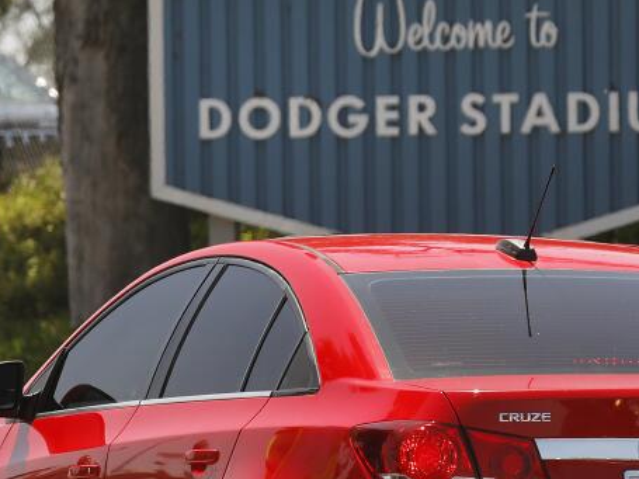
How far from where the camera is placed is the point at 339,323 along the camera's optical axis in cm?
1702

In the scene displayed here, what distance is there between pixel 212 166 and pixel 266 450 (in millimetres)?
23037

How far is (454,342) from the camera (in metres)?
16.9

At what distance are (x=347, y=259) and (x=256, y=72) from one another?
2209cm

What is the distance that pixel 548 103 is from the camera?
39.6 metres

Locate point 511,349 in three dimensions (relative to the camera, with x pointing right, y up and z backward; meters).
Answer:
(0.52, -0.30, -16.83)

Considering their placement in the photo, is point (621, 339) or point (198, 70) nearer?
point (621, 339)

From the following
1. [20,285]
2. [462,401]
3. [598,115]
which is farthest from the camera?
[20,285]

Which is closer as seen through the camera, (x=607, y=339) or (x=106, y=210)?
(x=607, y=339)

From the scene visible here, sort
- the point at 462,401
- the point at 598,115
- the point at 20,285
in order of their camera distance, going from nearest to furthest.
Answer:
the point at 462,401, the point at 598,115, the point at 20,285

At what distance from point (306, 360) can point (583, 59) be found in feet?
75.2

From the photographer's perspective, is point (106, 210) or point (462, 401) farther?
point (106, 210)

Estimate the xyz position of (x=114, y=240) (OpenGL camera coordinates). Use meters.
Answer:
(-1.35, -0.01, -41.14)

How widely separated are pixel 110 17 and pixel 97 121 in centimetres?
69

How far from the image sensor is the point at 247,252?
18.6m

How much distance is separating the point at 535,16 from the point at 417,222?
4.97 ft

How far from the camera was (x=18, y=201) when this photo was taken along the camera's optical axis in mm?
49895

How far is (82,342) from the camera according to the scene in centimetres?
1987

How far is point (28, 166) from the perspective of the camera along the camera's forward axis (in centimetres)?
5299

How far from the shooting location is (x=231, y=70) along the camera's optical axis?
131ft

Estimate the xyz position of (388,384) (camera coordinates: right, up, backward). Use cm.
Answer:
(18, -38, -1631)

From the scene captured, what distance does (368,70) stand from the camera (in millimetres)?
39730

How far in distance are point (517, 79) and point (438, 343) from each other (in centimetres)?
2291
